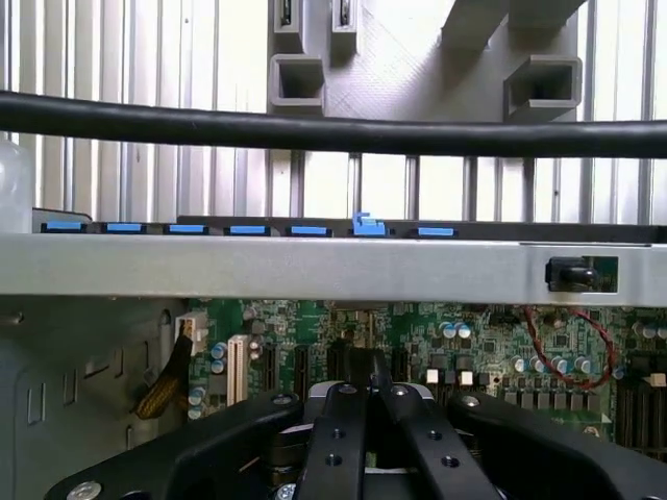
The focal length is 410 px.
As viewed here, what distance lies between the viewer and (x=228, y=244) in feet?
0.36

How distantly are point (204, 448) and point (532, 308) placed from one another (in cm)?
23.1

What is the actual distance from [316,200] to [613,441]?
9.73 inches

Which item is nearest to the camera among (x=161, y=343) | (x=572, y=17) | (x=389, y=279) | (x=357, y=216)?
(x=389, y=279)

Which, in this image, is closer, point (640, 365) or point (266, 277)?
point (266, 277)

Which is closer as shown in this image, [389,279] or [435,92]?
[389,279]

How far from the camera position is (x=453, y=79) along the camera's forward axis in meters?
0.27

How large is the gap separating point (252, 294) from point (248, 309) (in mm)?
155

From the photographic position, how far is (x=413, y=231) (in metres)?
0.13

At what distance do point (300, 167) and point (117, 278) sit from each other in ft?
0.61

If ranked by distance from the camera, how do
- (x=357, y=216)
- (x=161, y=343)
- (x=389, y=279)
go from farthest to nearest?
(x=161, y=343)
(x=357, y=216)
(x=389, y=279)

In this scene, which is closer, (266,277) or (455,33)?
(266,277)

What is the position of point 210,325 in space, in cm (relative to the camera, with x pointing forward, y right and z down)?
(26.5, -8.0, 4.6)

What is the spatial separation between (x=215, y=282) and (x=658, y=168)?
1.026 ft

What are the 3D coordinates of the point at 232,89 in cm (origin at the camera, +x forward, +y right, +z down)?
(27.7, -6.8, -11.3)

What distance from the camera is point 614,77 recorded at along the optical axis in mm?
278

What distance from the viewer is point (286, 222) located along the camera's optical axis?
0.27 m

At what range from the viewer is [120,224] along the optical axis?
0.440 feet

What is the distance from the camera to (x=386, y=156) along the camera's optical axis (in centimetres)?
28.0

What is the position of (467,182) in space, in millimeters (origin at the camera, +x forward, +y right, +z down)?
(280, 92, -49)

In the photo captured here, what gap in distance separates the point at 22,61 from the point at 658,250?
36.8 centimetres

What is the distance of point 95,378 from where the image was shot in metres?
0.18

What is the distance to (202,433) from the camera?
91 millimetres
